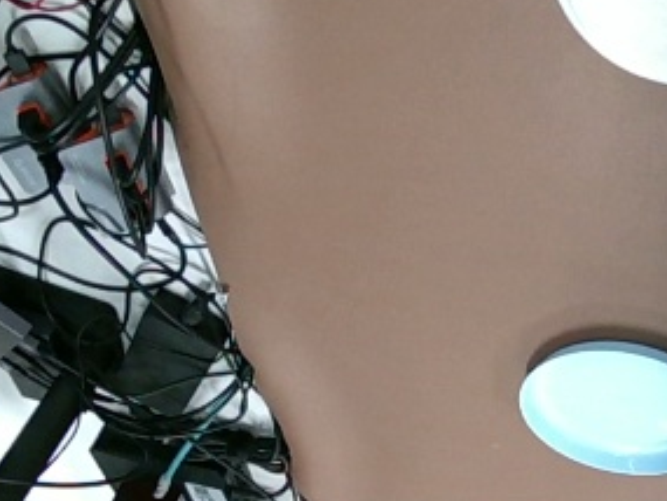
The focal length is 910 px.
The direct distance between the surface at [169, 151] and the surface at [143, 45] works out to 9.9 cm.
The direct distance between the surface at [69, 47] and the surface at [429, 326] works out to 36.1 cm.
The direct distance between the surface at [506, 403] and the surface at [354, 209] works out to 25.6 cm.
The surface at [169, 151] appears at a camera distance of 76.6 cm.
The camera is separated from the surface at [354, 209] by 72.6 cm.
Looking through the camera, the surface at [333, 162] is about 69.9 cm away.
